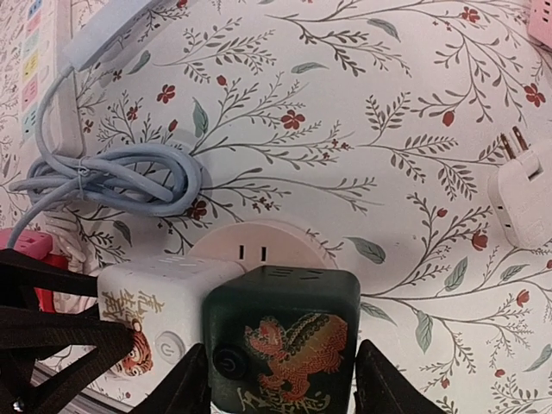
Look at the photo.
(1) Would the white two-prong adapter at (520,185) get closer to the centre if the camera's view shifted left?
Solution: No.
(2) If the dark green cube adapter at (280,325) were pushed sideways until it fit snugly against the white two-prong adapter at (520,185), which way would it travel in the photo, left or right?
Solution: Right.
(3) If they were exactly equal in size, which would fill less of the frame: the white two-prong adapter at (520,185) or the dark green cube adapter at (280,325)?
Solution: The white two-prong adapter.
